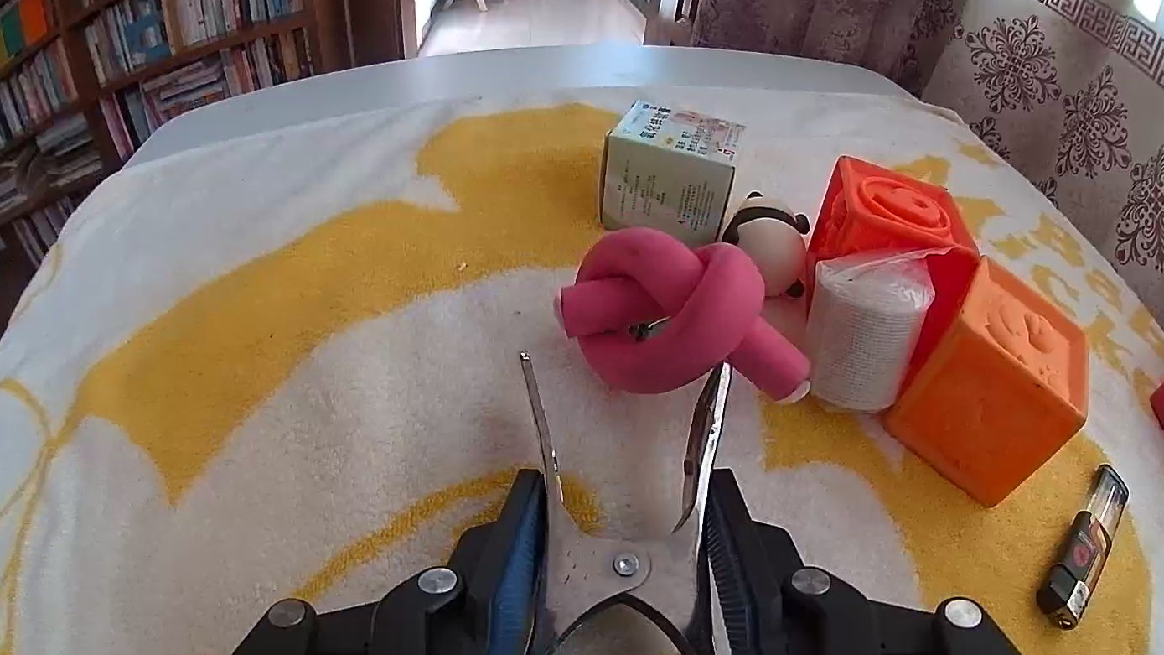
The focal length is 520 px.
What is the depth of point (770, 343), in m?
0.131
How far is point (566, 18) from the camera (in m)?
2.630
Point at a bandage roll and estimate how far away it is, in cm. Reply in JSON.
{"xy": [865, 330], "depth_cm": 13.9}
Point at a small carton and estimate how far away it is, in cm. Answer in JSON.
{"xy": [671, 171], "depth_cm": 18.8}
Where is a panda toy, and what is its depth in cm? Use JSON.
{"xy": [773, 246], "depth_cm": 18.6}
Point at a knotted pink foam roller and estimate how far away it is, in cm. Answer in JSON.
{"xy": [676, 321], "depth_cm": 12.7}
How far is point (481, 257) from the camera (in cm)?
19.6
